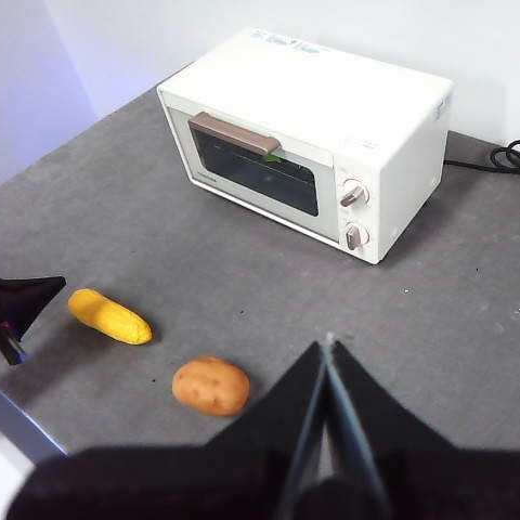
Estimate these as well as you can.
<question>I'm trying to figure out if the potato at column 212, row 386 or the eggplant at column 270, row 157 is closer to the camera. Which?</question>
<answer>the potato</answer>
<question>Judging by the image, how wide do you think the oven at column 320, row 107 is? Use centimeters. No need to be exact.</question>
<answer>26 centimeters</answer>
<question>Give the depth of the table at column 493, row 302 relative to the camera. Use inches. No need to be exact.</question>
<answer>26 inches</answer>
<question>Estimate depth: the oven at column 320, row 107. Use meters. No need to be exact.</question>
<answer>0.63 meters</answer>
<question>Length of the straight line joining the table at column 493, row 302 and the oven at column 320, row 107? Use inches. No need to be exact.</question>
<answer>14 inches</answer>
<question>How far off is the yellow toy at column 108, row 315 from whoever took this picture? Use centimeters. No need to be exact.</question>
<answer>64 centimeters</answer>
